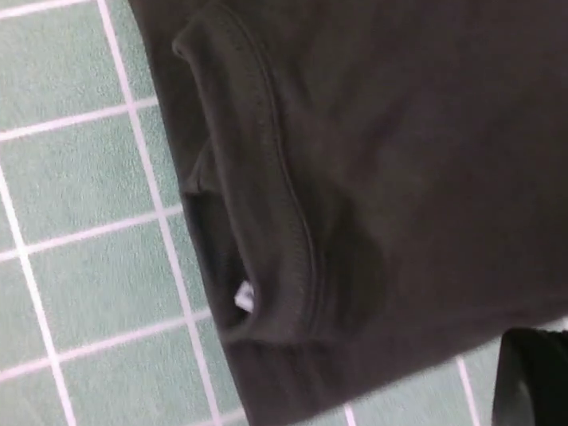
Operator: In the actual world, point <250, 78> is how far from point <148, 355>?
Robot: 10.5cm
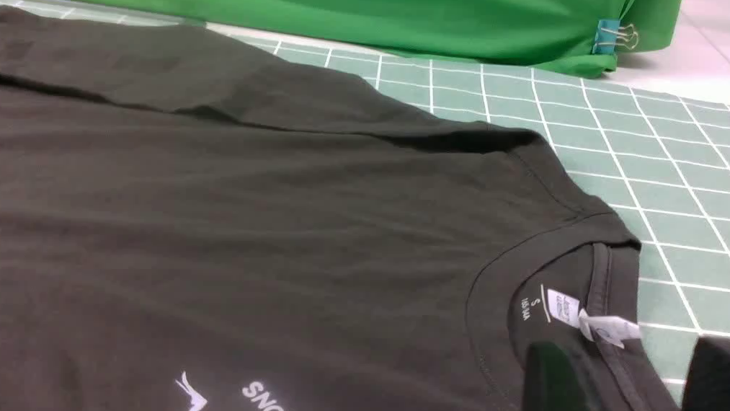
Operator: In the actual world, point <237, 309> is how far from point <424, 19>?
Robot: 37.6cm
